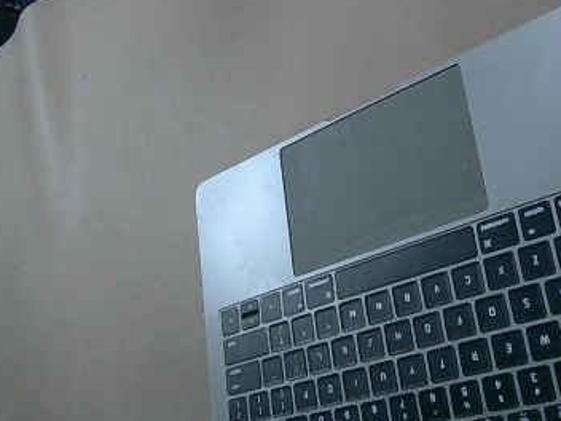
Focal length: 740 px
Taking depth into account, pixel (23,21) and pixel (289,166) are 43 cm apart.
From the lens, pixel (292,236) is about 46 cm away.
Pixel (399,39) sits 43 cm from the camera.
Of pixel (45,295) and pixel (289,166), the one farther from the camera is pixel (45,295).
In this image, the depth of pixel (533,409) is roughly 33 cm.
